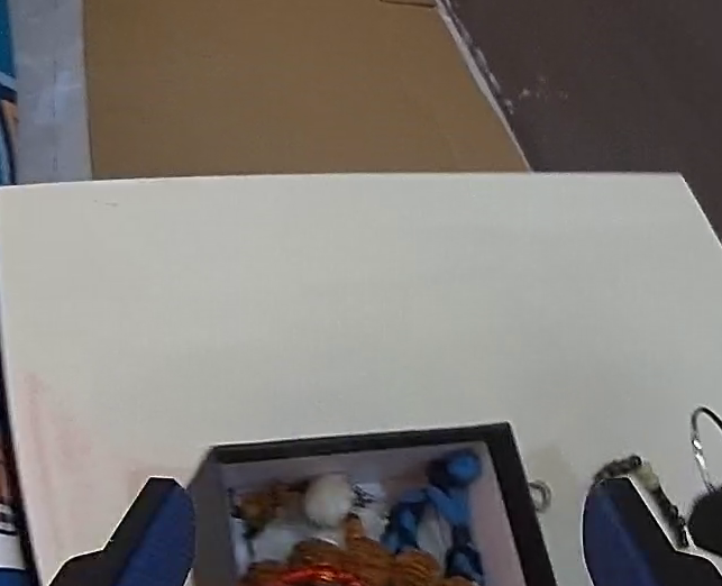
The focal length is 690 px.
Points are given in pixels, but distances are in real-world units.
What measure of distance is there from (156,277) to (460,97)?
0.978 m

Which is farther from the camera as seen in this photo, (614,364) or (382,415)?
(614,364)

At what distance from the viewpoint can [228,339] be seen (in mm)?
272

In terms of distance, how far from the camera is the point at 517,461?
0.749 ft

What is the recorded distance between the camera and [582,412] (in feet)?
1.058

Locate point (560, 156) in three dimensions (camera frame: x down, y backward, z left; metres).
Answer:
(-0.221, -1.066, -0.320)

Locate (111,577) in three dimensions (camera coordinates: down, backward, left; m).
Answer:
(0.039, -0.085, 0.034)

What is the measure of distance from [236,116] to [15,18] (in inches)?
15.24

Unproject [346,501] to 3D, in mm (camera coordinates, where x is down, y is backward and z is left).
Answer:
(72, -231, 5)

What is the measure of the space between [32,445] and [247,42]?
938 mm

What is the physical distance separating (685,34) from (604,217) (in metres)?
0.598

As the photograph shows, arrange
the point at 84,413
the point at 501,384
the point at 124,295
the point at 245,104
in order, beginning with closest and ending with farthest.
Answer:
the point at 84,413
the point at 124,295
the point at 501,384
the point at 245,104

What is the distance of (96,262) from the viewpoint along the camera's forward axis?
26.5cm

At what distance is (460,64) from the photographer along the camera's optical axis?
1.214 metres

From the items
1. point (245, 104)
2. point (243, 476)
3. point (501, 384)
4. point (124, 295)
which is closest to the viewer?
point (243, 476)

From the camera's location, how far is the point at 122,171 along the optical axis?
835mm

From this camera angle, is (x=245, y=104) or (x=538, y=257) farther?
(x=245, y=104)

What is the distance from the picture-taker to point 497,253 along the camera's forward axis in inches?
13.96

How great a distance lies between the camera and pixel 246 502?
0.218 metres

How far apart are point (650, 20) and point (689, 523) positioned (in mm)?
901

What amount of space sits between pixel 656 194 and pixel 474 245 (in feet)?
0.571

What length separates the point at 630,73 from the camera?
92.0cm
